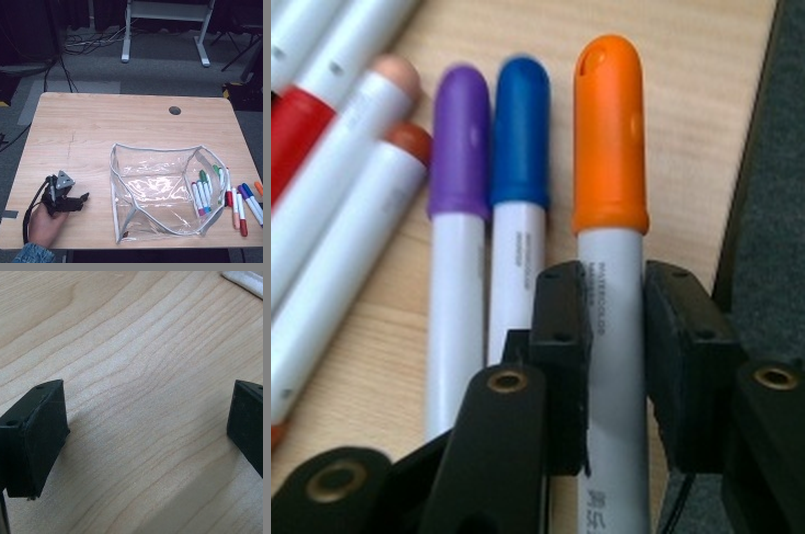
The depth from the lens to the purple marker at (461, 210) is 13.3 cm.
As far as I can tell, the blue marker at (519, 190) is 13.3 cm from the camera.
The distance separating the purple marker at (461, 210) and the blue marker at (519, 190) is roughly 1.7 cm.
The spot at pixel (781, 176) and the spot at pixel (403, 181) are 82.2 cm apart.
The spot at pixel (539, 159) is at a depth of 13.6 cm.
